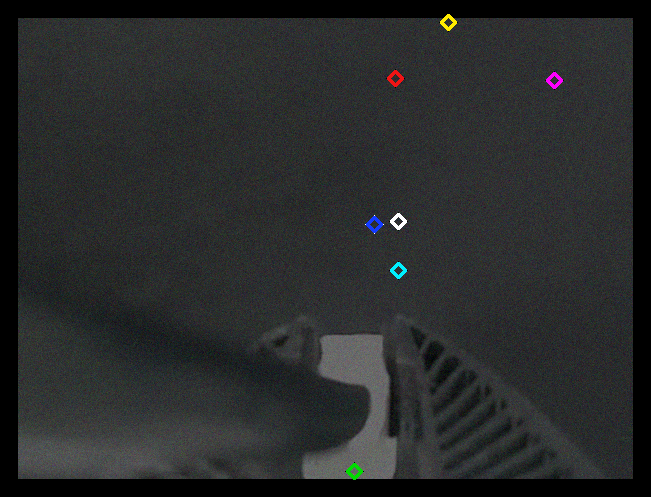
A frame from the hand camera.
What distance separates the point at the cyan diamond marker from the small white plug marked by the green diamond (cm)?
9.2 centimeters
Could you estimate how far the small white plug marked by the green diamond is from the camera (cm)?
11.8 centimeters
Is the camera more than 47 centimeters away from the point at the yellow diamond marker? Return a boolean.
false
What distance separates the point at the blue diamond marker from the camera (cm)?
20.7 centimeters
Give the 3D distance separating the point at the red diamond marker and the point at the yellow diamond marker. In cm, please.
2.5 centimeters
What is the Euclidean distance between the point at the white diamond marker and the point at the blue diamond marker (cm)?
0.7 centimeters
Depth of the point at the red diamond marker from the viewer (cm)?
21.9 centimeters
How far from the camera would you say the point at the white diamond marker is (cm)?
20.8 centimeters
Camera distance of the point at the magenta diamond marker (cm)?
22.3 centimeters
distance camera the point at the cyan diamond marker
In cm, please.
20.4 centimeters
